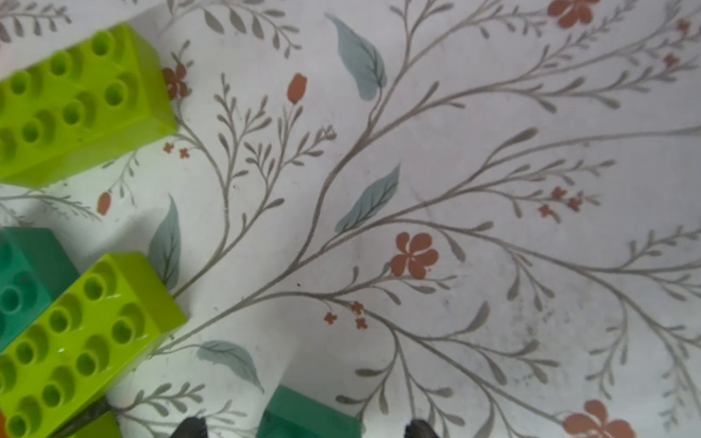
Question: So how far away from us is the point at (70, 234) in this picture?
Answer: 5.1 in.

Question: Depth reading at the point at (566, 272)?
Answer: 4.9 in.

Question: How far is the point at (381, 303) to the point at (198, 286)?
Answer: 2.7 in.

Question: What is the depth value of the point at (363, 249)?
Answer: 5.0 in.

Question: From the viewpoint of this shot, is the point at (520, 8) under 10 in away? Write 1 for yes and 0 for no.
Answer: 1

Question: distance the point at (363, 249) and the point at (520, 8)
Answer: 3.6 in.

